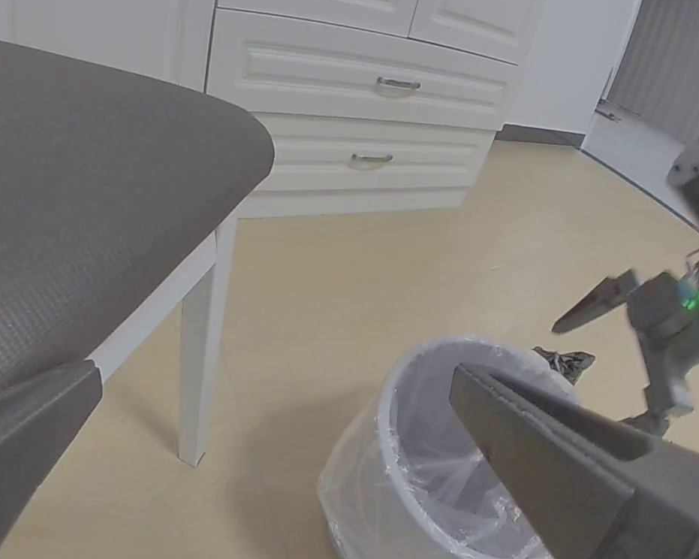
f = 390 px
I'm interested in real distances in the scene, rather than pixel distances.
d(the point at (522,181), the point at (86,102)): 65.2in
deeper object, the point at (561,93) vs the point at (372,232): the point at (561,93)
distance from the point at (366,219) to the point at (479,193): 21.1in
the point at (393,203) distance from viewpoint: 40.6in
viewer distance to the point at (366,219): 39.3in
spatial distance the point at (393,203) to the point at (372,232): 5.1in
depth at the point at (479,193): 52.0in
distance from camera to the point at (522,181): 60.7in
